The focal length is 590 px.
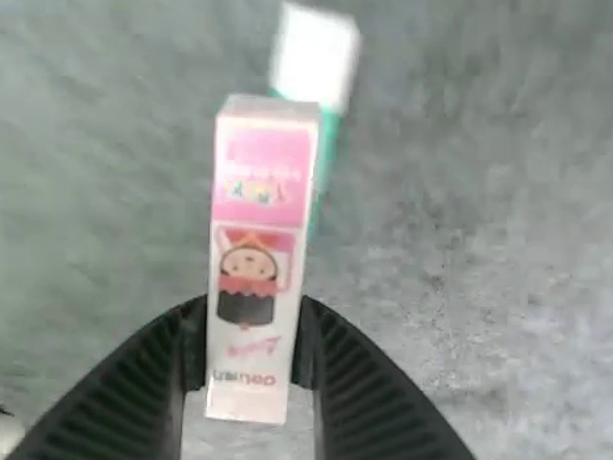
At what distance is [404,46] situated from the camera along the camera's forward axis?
179 mm

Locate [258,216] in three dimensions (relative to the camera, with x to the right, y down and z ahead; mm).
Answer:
(-9, -2, 110)

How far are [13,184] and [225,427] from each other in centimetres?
12.5

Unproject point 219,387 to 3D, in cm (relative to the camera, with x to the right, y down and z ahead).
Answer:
(-1.9, 3.4, 12.6)

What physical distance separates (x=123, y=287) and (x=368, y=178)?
3.74 inches

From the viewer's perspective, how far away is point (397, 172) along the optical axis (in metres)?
0.197

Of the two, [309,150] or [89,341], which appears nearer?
[309,150]

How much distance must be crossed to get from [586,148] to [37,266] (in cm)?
19.0

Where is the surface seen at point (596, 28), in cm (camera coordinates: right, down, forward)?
(8.7, -6.0, 17.9)

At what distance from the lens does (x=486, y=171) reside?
0.650 ft

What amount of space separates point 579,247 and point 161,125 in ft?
0.491

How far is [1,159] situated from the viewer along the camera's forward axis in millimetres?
189

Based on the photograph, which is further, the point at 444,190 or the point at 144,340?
the point at 444,190

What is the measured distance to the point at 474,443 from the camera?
250 mm

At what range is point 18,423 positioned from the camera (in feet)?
0.747

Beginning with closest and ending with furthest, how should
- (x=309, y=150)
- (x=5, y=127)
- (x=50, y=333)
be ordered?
(x=309, y=150)
(x=5, y=127)
(x=50, y=333)

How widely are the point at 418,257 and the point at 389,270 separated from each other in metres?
0.011

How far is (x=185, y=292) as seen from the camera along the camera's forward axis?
0.696 feet

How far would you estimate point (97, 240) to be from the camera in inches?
7.96

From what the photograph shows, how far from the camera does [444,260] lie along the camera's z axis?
21.2 cm

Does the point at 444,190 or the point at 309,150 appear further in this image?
the point at 444,190

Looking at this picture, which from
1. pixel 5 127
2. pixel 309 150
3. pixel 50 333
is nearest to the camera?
pixel 309 150

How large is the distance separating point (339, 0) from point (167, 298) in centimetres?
11.7
